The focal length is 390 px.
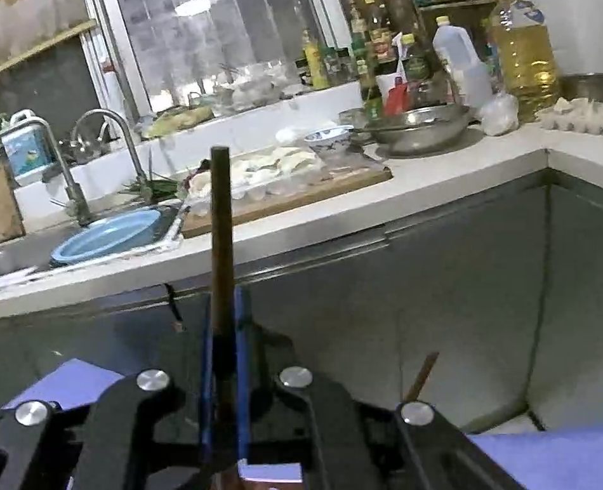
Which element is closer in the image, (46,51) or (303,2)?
(46,51)

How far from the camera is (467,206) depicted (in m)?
0.659

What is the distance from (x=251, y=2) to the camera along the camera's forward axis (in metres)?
1.138

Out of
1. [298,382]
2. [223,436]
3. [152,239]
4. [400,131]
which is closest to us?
[298,382]

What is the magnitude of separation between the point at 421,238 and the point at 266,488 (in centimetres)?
53.3

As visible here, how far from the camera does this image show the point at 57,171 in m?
1.023

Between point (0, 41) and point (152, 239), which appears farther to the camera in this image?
point (0, 41)

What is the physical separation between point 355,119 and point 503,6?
20.29 inches

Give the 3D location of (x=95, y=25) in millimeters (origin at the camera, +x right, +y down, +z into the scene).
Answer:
(-620, -684, 949)

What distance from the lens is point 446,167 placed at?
672mm

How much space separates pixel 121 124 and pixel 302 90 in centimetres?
52.8

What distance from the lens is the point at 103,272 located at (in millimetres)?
614

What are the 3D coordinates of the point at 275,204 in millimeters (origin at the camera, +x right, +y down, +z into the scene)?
(-46, -70, 678)

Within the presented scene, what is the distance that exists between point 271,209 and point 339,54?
2.155 feet

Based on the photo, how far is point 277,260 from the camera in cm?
64.2

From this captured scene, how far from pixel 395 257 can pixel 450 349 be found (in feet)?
0.915

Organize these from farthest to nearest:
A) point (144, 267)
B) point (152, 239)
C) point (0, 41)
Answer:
point (0, 41)
point (152, 239)
point (144, 267)

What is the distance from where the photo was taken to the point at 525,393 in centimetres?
90.6

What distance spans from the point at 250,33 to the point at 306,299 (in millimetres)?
962

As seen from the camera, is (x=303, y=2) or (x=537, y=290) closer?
(x=537, y=290)

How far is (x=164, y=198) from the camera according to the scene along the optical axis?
0.960 m

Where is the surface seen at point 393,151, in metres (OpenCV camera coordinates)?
(0.200, -0.193, 0.800)

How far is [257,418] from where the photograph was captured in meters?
0.076
